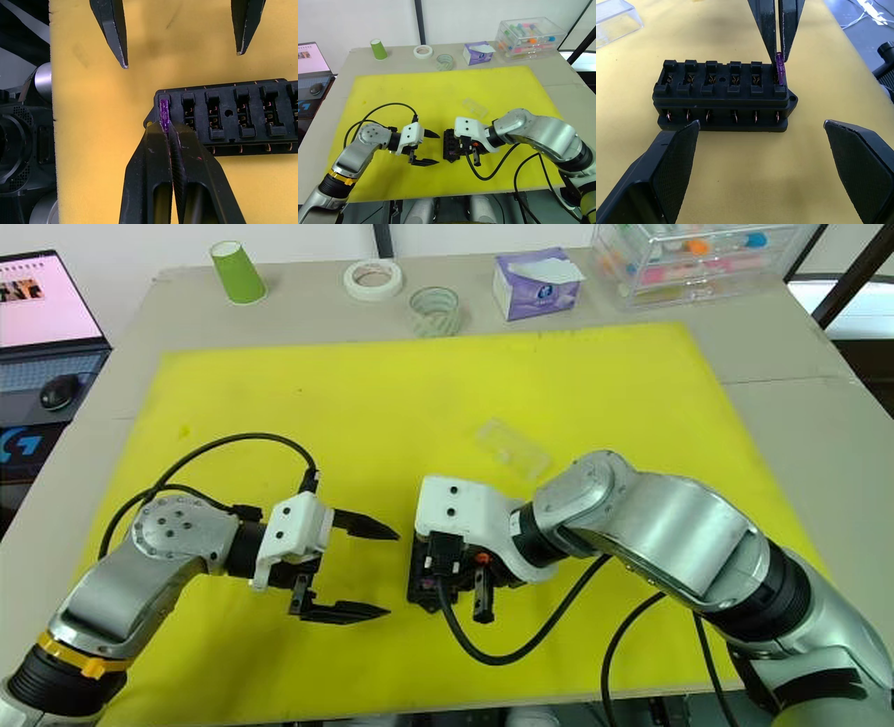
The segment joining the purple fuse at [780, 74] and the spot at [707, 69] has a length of 5.2 cm.
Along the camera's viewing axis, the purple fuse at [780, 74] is 12.0 cm out.
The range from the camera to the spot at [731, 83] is 12.8 cm.
